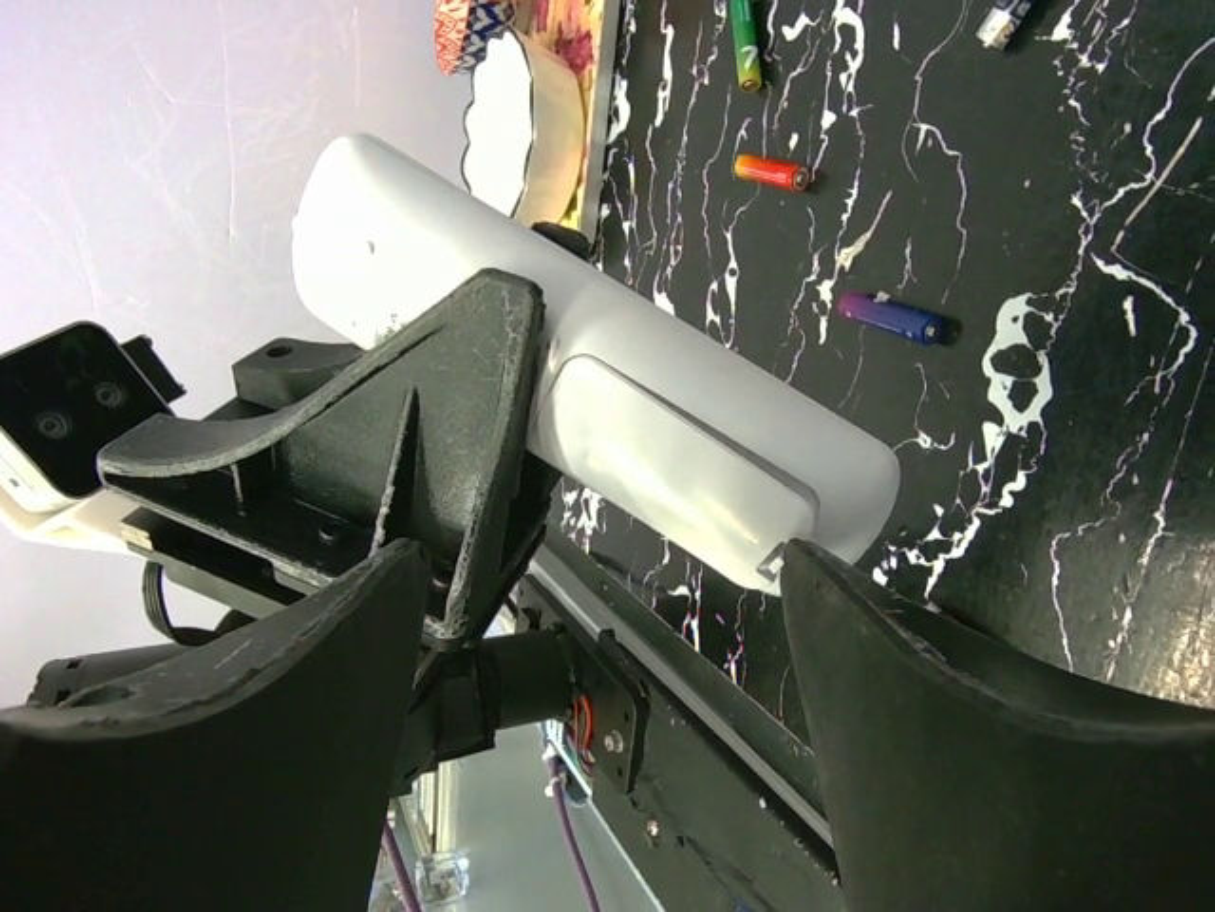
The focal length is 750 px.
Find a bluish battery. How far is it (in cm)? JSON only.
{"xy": [893, 316], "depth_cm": 26.9}
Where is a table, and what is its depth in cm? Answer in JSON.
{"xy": [1064, 228], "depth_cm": 22.2}
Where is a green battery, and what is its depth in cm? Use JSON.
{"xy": [745, 42], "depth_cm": 33.7}
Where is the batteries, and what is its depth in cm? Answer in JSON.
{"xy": [773, 171], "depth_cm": 32.2}
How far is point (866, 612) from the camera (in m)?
0.102
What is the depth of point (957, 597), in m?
0.259
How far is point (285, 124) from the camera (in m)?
0.610
